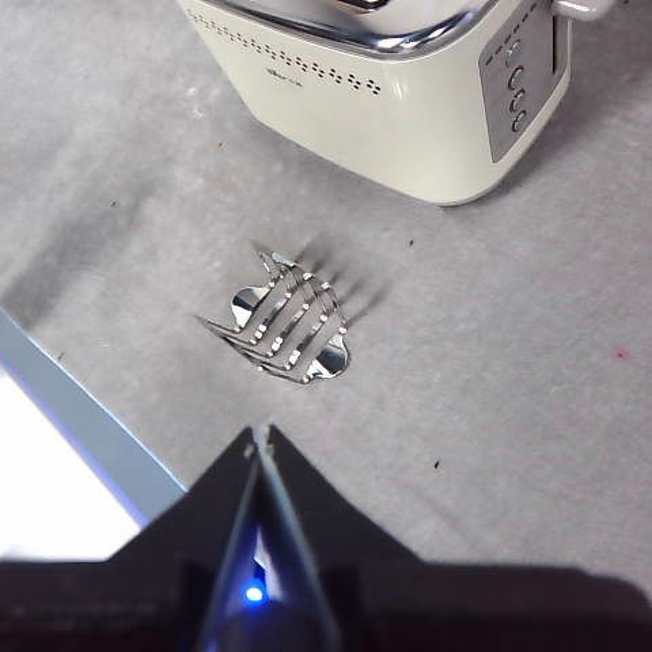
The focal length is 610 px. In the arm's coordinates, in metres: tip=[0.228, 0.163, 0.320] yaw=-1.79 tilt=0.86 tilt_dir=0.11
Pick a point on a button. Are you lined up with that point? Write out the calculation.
Button: pixel (516, 102)
Going straight down, the gripper lands at: (430, 563)
Gap right in the image: about 0.088 m
Gap up in the image: about 0.252 m
Image right, in the arm's axes = (cos(yaw), sin(yaw)) = (cos(-1.79), sin(-1.79)) = (-0.217, -0.976)
Image up, in the arm's axes = (-sin(yaw), cos(yaw)) = (0.976, -0.217)
Move = gap right * image right + gap up * image up = 0.088 * (-0.217, -0.976) + 0.252 * (0.976, -0.217) = (0.227, -0.141) m
Target = tip + move = (0.228, 0.163) + (0.227, -0.141) = (0.455, 0.022) m
Length of the move = sqrt(0.227^2 + (-0.141)^2) = 0.267 m
Lined up (within 0.02 m)? 0.267 >= 0.02, so no
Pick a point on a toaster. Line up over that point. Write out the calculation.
Toaster: pixel (423, 95)
Going straight down, the gripper lands at: (430, 563)
Gap right in the image: about 0.037 m
Gap up in the image: about 0.226 m
Image right, in the arm's axes = (cos(yaw), sin(yaw)) = (cos(-1.79), sin(-1.79)) = (-0.217, -0.976)
Image up, in the arm's axes = (-sin(yaw), cos(yaw)) = (0.976, -0.217)
Move = gap right * image right + gap up * image up = 0.037 * (-0.217, -0.976) + 0.226 * (0.976, -0.217) = (0.213, -0.085) m
Target = tip + move = (0.228, 0.163) + (0.213, -0.085) = (0.441, 0.078) m
Length of the move = sqrt(0.213^2 + (-0.085)^2) = 0.229 m
Lined up already (within 0.02 m)? 0.229 >= 0.02, so no
